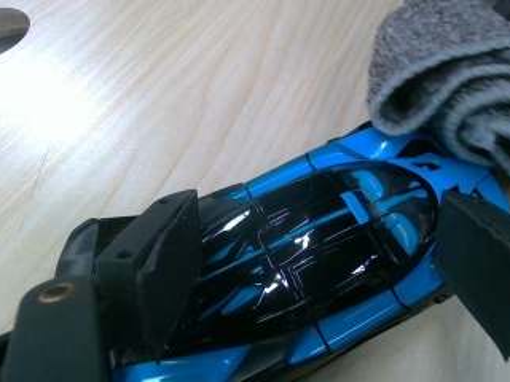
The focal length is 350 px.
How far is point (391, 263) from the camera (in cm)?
10.6
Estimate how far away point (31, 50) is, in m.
0.20
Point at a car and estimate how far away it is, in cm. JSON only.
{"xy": [319, 274], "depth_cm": 10.3}
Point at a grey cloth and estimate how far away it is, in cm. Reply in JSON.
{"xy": [474, 81], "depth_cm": 11.0}
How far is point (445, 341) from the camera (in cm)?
11.9
